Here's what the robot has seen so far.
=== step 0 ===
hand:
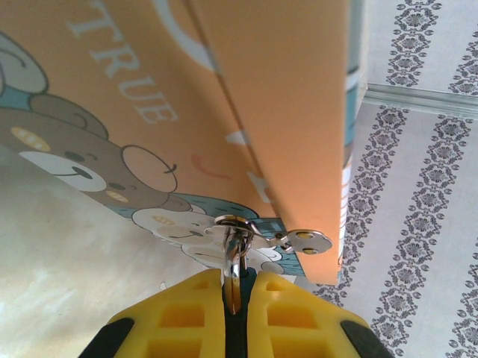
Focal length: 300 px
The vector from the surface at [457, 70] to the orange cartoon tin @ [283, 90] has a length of seventy-seven centimetres.
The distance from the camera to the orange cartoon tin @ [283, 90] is five centimetres.
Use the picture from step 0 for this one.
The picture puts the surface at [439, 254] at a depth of sixty-two centimetres.
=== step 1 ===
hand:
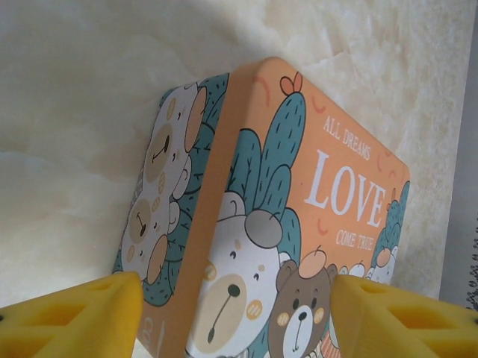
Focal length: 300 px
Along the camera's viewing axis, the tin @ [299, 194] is twelve centimetres out.
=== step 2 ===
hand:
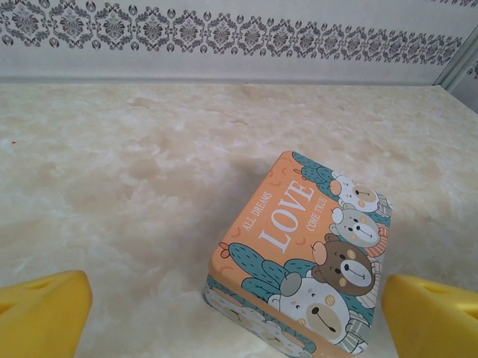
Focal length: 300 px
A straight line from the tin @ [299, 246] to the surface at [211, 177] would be seventeen centimetres long.
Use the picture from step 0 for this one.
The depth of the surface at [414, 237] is sixty-four centimetres.
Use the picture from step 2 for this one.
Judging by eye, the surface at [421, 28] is sixty-five centimetres from the camera.
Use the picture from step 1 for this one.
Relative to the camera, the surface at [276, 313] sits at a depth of twelve centimetres.
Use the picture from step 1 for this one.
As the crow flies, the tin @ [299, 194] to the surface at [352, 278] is five centimetres.
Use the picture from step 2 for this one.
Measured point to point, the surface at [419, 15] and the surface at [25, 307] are eighty-one centimetres apart.
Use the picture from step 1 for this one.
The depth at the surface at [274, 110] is eleven centimetres.
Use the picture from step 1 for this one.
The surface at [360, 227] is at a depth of seventeen centimetres.
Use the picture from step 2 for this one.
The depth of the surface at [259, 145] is forty-five centimetres.
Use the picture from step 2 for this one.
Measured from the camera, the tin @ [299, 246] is twenty-five centimetres away.
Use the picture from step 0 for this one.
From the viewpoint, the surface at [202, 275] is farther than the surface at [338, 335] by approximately three centimetres.
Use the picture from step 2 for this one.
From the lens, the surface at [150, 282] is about twenty-eight centimetres away.
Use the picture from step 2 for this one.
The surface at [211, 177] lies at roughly thirty-eight centimetres from the camera.
